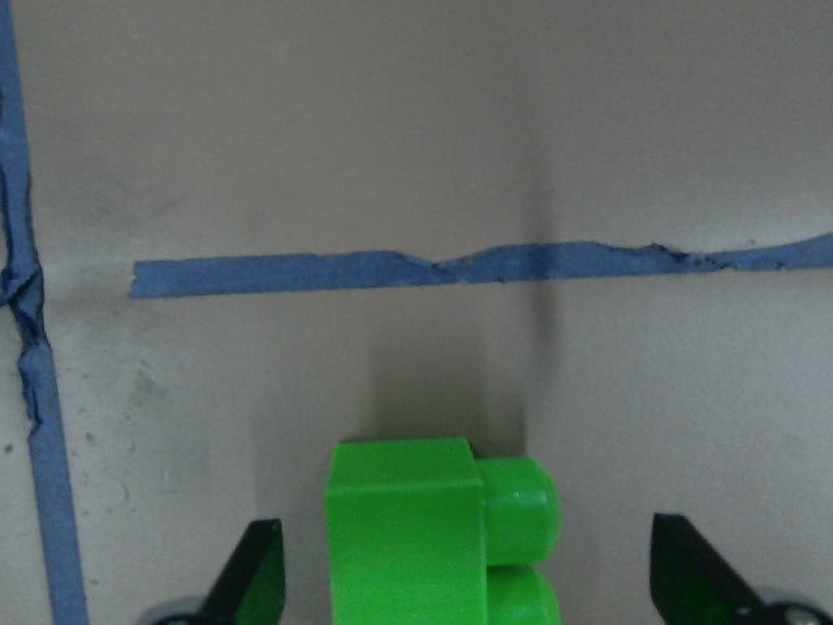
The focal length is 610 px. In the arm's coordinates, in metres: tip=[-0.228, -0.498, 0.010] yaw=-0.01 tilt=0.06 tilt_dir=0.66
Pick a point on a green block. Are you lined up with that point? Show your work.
Green block: pixel (435, 527)
Going straight down, the gripper lands at: (463, 530)
Error right in the image: about -0.009 m
Error up in the image: about 0.009 m
Image right, in the arm's axes = (cos(yaw), sin(yaw)) = (cos(-0.01), sin(-0.01)) = (1.000, -0.010)
Image up, in the arm's axes = (-sin(yaw), cos(yaw)) = (0.010, 1.000)
Move = error right * image right + error up * image up = -0.009 * (1.000, -0.010) + 0.009 * (0.010, 1.000) = (-0.009, 0.009) m
New position = tip + move = (-0.228, -0.498) + (-0.009, 0.009) = (-0.237, -0.489) m
Length of the move = sqrt((-0.009)^2 + 0.009^2) = 0.013 m
Lined up (within 0.02 m)? 0.013 < 0.02, so yes
